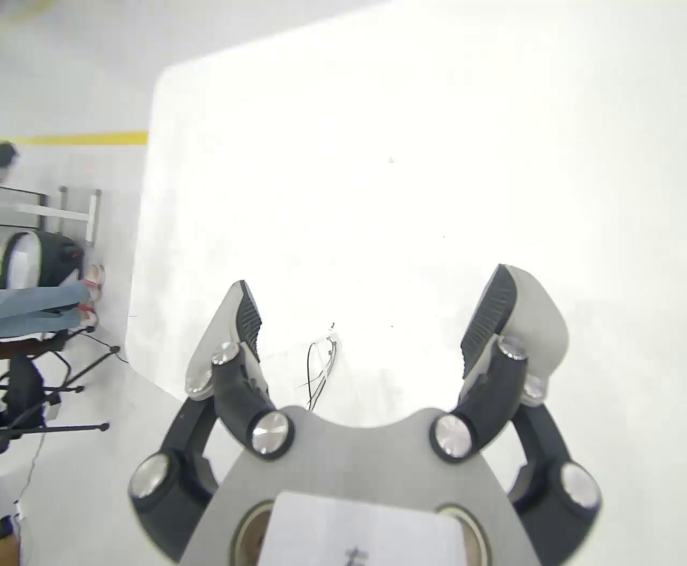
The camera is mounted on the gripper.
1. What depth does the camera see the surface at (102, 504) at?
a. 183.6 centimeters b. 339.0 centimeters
a.
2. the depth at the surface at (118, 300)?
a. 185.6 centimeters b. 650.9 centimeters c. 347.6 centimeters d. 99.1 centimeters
a.
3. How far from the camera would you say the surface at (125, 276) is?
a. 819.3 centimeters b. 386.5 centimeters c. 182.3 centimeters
c.
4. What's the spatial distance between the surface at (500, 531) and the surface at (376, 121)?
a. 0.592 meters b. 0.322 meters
b.
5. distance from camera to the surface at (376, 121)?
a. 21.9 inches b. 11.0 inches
b.
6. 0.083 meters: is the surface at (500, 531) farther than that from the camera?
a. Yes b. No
b.
